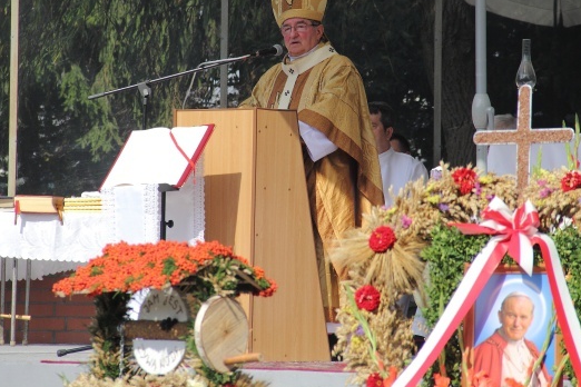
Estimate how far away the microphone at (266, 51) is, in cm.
1539.8
